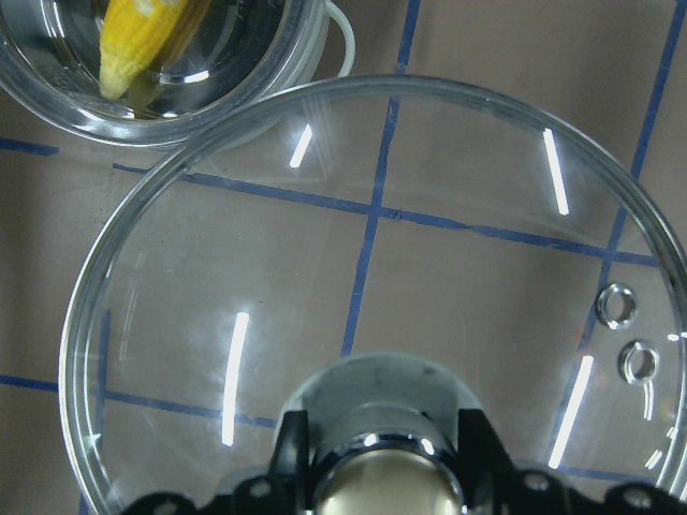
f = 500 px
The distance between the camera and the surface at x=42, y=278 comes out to 48.6 cm.
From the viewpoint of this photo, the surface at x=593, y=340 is 49.5 cm away.
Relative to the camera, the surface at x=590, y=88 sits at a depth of 45.3 cm.
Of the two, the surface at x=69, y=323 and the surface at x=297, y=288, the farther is the surface at x=297, y=288.
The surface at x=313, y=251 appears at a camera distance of 46.5 cm.
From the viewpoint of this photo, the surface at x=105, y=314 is 19.6 cm away.
